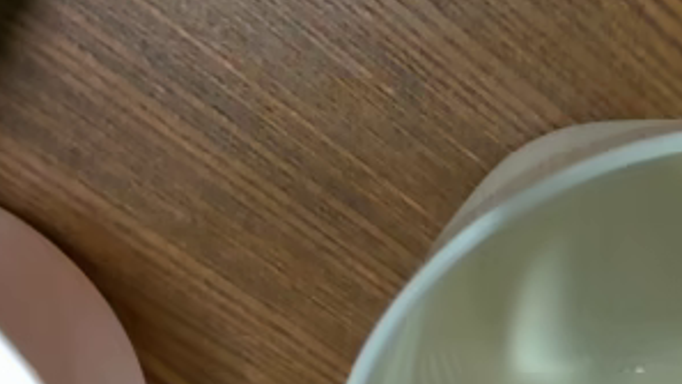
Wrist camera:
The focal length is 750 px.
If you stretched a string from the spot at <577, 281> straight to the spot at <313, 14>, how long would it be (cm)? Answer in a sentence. The estimated distance from the spot at <313, 14> to the spot at <577, 281> is 7.1 cm.
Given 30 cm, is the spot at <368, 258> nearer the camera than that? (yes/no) Yes
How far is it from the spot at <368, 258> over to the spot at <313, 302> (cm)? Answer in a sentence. In the real scene, the spot at <368, 258> and the spot at <313, 302> are separated by 1.5 cm, point to point.
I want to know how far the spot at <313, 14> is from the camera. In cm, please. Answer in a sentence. In camera coordinates, the spot at <313, 14> has a depth of 14.8 cm.
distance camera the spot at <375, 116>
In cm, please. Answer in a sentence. The camera sees the spot at <375, 116> at a depth of 14.9 cm.
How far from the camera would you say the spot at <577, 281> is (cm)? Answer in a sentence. The camera sees the spot at <577, 281> at a depth of 14.1 cm.
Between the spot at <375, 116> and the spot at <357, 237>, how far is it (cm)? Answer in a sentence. The straight-line distance between the spot at <357, 237> and the spot at <375, 116> is 2.5 cm.
